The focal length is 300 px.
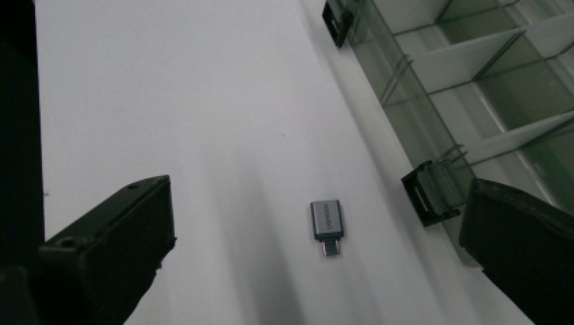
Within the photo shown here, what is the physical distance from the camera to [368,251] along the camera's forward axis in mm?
147

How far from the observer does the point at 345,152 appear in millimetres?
166

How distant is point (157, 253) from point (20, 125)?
15.8 cm

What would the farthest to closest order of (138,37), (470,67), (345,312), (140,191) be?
(138,37)
(470,67)
(345,312)
(140,191)

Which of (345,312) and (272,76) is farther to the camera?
(272,76)

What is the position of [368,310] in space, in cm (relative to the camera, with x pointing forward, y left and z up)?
(13.7, -3.9, -7.0)

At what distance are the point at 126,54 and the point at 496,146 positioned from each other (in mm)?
218

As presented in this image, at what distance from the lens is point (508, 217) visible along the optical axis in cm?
7.2

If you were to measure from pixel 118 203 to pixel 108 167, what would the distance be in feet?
0.358

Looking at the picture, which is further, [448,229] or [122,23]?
[122,23]

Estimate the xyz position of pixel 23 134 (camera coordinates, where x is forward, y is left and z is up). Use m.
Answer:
(0.168, 0.151, 0.016)

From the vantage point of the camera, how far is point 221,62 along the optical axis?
0.187 m

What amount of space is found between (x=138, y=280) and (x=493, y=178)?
0.572 ft

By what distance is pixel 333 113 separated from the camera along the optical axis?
17.5cm

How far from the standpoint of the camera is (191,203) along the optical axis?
15.5cm

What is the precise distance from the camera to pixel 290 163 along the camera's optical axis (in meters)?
0.163

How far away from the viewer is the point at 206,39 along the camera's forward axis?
19.4cm
